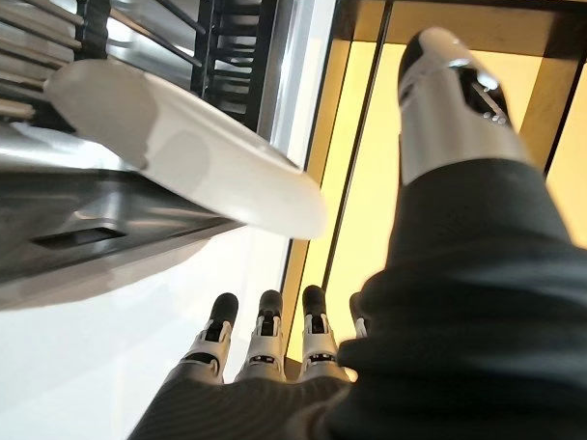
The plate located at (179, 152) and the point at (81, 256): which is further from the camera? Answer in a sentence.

Comparing the point at (81, 256) and the plate located at (179, 152), the more distant object is the point at (81, 256).

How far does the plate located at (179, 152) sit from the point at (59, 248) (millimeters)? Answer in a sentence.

The distance from the point at (59, 248) to the plate located at (179, 152) is 76 millimetres.

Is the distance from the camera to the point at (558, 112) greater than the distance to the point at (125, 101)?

Yes.

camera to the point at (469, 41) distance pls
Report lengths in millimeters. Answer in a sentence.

The z-distance from the camera to the point at (469, 41) is 362 millimetres.

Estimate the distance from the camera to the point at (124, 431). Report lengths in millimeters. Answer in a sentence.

The distance from the camera to the point at (124, 431) is 214 millimetres.

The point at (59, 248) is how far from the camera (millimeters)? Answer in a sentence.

From the viewpoint of this photo, the point at (59, 248) is 135 millimetres away.

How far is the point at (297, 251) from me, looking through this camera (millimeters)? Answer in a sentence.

From the lens, the point at (297, 251) is about 447 millimetres away.

